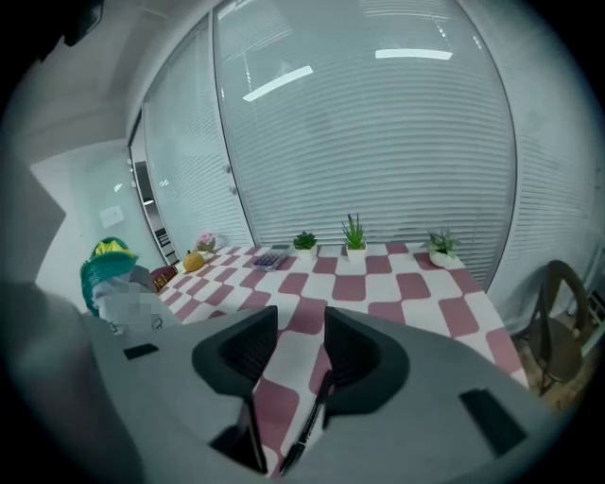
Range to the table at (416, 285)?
roughly 10.0 inches

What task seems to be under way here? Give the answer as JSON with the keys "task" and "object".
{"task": "picking up or putting down a pen", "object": "pen"}

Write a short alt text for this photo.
Gripper over a checked tabletop with potted plants

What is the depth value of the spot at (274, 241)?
roughly 25.1 inches

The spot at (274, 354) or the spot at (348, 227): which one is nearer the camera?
the spot at (274, 354)

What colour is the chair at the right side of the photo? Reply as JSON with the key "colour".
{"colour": "brown"}

